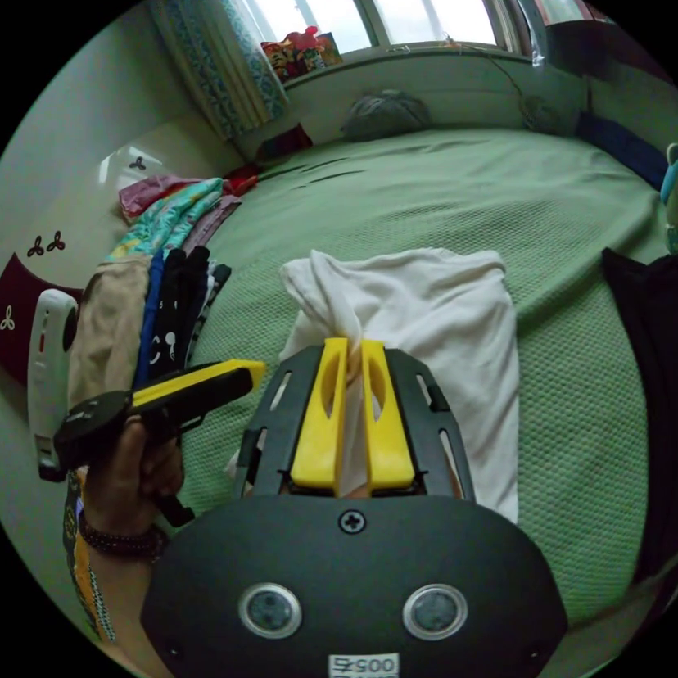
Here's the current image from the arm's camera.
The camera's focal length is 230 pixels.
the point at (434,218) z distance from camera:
322 millimetres.
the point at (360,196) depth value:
454 millimetres.
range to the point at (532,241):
241 millimetres.
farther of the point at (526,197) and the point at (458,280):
The point at (526,197).
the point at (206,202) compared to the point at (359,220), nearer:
The point at (359,220).
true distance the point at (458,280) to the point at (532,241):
171 millimetres.
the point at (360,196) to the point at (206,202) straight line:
601 millimetres.
